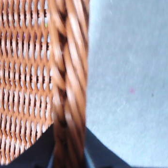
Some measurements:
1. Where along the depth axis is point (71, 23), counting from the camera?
8.0 cm
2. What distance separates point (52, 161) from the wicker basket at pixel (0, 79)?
12.2 cm
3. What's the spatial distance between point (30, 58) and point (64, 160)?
9.7 cm
